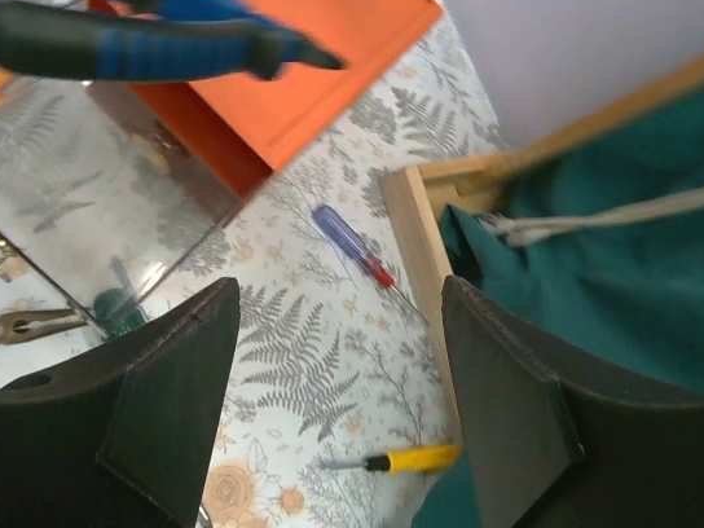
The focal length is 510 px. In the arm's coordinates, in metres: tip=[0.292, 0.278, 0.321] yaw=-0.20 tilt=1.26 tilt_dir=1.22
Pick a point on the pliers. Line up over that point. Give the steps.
Pliers: pixel (23, 326)
Where the gripper would land: (177, 363)
Gap right in the picture ≈ -0.111 m
Gap up in the picture ≈ 0.020 m
Picture right, in the arm's axes = (cos(yaw), sin(yaw)) = (cos(-0.20), sin(-0.20)) = (0.980, -0.199)
Picture up, in the arm's axes = (-sin(yaw), cos(yaw)) = (0.199, 0.980)
Move = gap right * picture right + gap up * picture up = -0.111 * (0.980, -0.199) + 0.020 * (0.199, 0.980) = (-0.105, 0.042) m
Goal = tip + move = (0.292, 0.278) + (-0.105, 0.042) = (0.187, 0.320) m
Distance to move = sqrt((-0.105)^2 + 0.042^2) = 0.113 m
Lined up to begin with (within 0.02 m)? 0.113 >= 0.02, so no
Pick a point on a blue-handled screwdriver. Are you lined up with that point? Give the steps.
Blue-handled screwdriver: pixel (331, 223)
Where the gripper would land: (177, 363)
Gap right in the picture ≈ 0.126 m
Gap up in the picture ≈ 0.135 m
Picture right, in the arm's axes = (cos(yaw), sin(yaw)) = (cos(-0.20), sin(-0.20)) = (0.980, -0.199)
Picture up, in the arm's axes = (-sin(yaw), cos(yaw)) = (0.199, 0.980)
Move = gap right * picture right + gap up * picture up = 0.126 * (0.980, -0.199) + 0.135 * (0.199, 0.980) = (0.150, 0.107) m
Goal = tip + move = (0.292, 0.278) + (0.150, 0.107) = (0.442, 0.385) m
Distance to move = sqrt(0.150^2 + 0.107^2) = 0.184 m
Lined up (within 0.02 m)? 0.184 >= 0.02, so no
